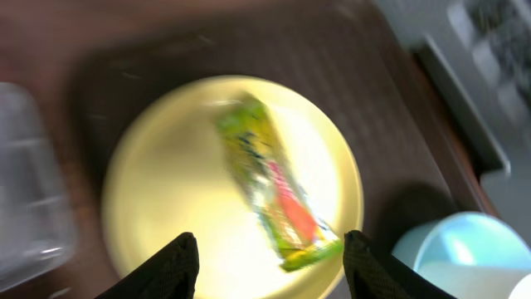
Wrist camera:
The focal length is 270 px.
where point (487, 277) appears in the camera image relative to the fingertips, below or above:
below
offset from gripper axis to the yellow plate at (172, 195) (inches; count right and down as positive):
-3, 2
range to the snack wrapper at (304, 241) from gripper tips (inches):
5
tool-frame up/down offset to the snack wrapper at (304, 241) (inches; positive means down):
3
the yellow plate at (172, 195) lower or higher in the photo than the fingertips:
higher
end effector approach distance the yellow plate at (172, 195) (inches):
4
